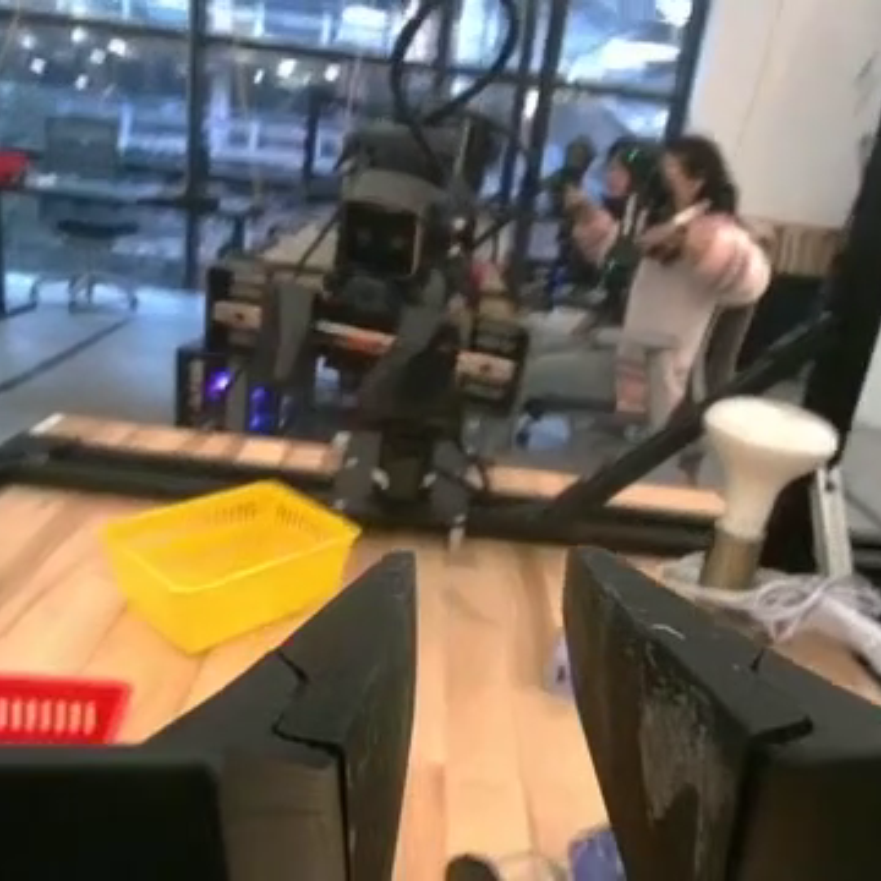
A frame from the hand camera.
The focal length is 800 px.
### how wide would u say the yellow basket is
My estimate is 16.3 centimetres.

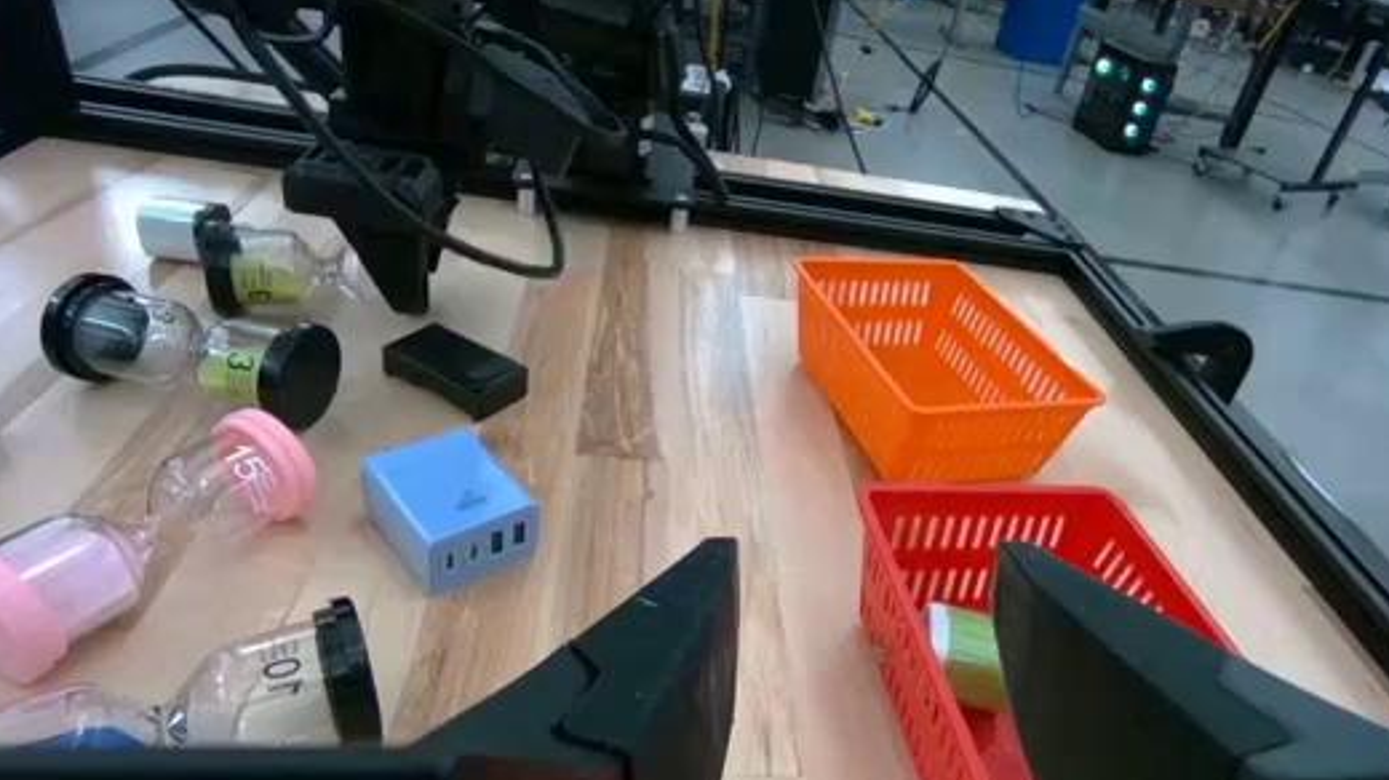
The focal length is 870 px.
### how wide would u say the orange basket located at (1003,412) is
My estimate is 16.9 centimetres.

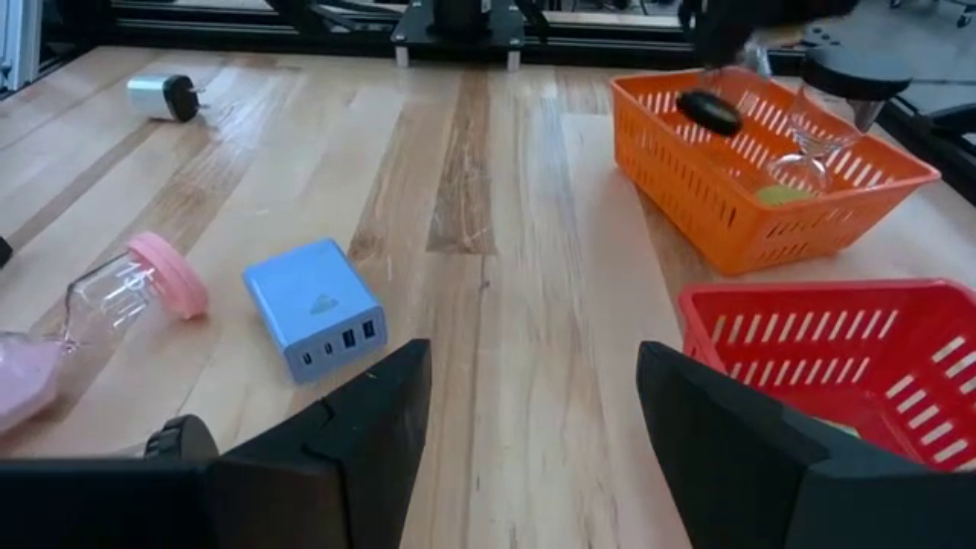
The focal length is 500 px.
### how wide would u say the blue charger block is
My estimate is 4.4 centimetres.

